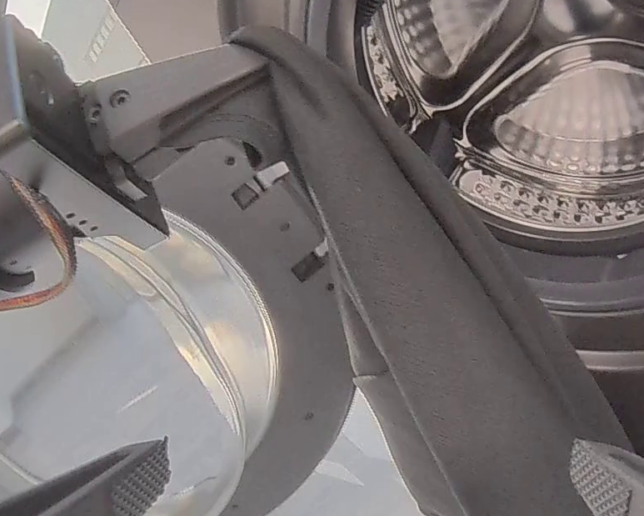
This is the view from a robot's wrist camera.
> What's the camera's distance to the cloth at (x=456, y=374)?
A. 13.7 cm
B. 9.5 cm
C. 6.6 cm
A.
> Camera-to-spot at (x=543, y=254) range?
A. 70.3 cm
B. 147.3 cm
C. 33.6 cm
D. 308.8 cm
C.
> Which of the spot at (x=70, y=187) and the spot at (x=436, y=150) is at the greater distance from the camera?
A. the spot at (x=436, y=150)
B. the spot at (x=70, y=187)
A.
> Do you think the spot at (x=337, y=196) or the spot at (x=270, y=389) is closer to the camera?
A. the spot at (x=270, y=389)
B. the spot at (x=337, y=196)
B.
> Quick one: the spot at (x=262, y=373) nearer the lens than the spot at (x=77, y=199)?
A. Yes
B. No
B.
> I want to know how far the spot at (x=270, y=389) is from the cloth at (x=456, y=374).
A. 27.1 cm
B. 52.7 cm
A.
